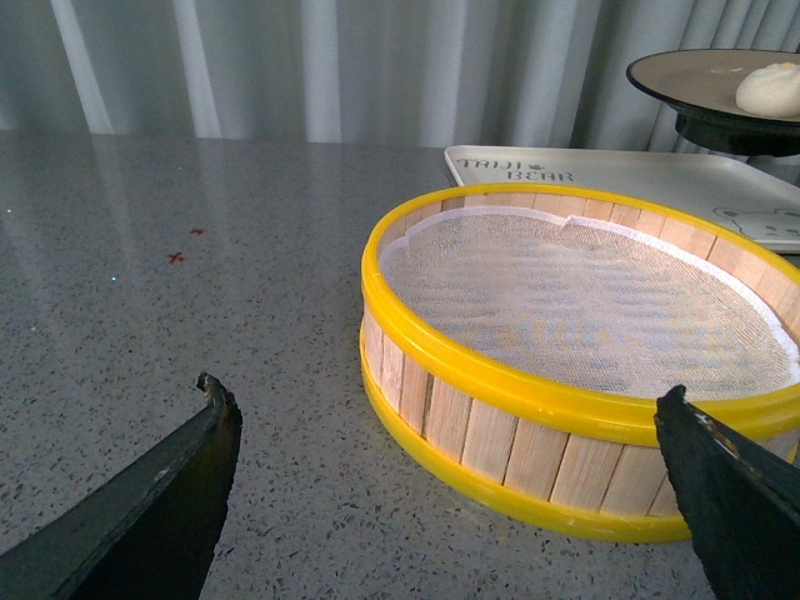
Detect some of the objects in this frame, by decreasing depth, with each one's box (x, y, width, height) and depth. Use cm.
1. white rectangular tray: [445, 145, 355, 109], 57.4 cm
2. white bun: [736, 62, 64, 57], 37.1 cm
3. yellow rimmed wooden drum: [360, 184, 440, 358], 25.3 cm

